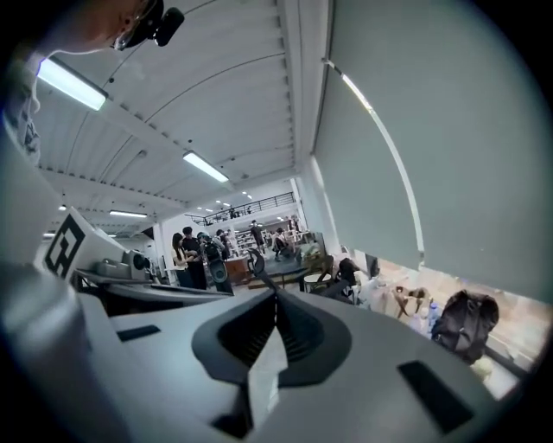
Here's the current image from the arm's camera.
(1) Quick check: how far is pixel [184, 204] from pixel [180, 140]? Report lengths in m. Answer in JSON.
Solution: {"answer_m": 2.44}
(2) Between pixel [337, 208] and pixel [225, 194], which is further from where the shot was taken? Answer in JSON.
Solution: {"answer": "pixel [225, 194]"}
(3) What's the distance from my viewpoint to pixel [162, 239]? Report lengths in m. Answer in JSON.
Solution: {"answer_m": 3.56}
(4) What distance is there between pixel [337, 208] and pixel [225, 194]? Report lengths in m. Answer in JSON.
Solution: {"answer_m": 2.88}
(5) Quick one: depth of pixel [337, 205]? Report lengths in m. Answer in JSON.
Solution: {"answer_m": 1.86}
